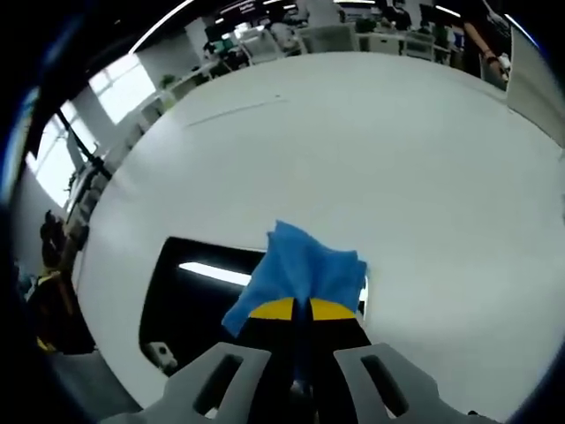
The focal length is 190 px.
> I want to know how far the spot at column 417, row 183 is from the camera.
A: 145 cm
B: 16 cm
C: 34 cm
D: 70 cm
B
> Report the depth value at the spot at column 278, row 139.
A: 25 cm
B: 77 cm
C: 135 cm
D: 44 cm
A
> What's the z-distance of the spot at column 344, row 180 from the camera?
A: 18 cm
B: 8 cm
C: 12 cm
A
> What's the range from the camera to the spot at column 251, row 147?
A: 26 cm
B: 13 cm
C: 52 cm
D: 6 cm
A
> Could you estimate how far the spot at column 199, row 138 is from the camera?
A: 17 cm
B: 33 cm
B
